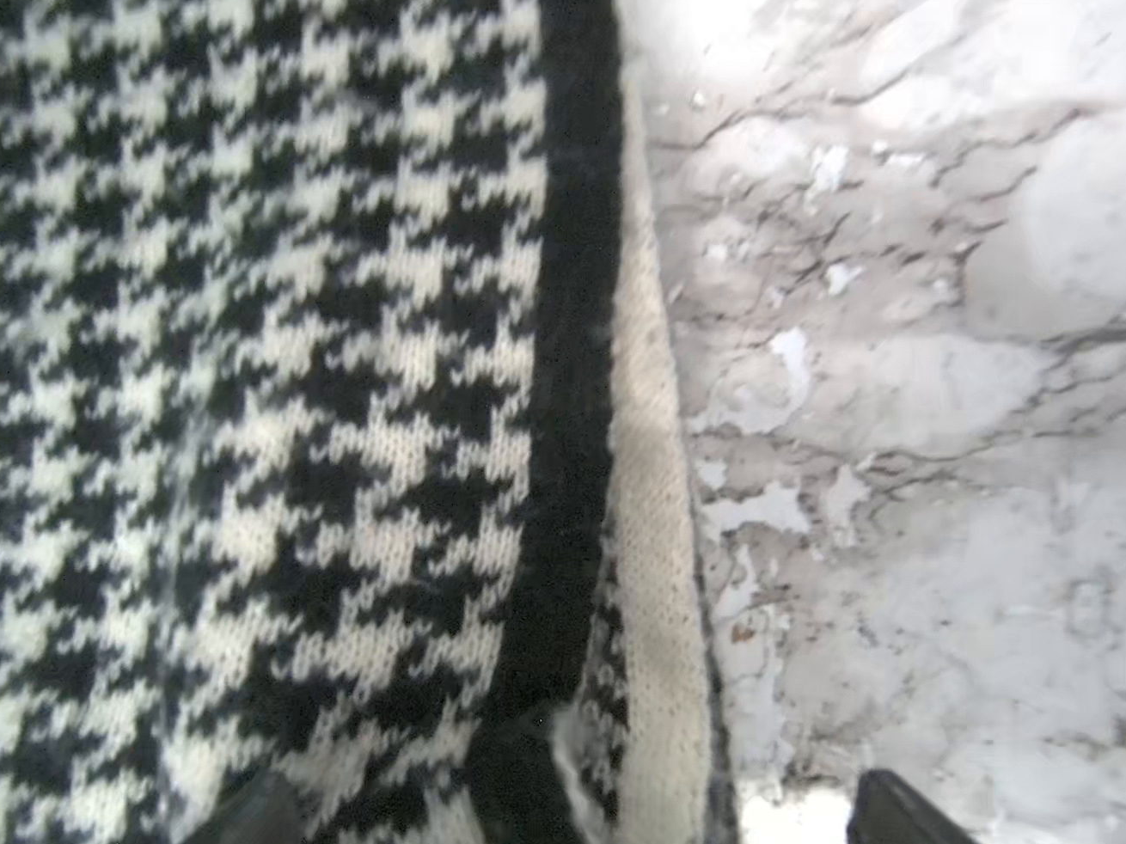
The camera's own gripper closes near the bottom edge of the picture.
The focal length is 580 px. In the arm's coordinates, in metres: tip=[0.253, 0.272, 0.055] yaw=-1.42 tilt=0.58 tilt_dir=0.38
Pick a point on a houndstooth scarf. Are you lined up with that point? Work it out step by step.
Houndstooth scarf: pixel (282, 504)
Spot straight below the gripper: (589, 723)
Offset right in the picture ≈ -0.063 m
Offset up in the picture ≈ 0.049 m
Picture right, in the arm's axes = (cos(yaw), sin(yaw)) = (cos(-1.42), sin(-1.42)) = (0.150, -0.989)
Picture up, in the arm's axes = (-sin(yaw), cos(yaw)) = (0.989, 0.150)
Move = offset right × picture right + offset up × picture up = -0.063 × (0.150, -0.989) + 0.049 × (0.989, 0.150) = (0.039, 0.070) m
Goal = tip + move = (0.253, 0.272) + (0.039, 0.070) = (0.292, 0.342) m
Length of the move = √(0.039² + 0.070²) = 0.080 m
Lined up (within 0.02 m)? 0.080 ≥ 0.02, so no
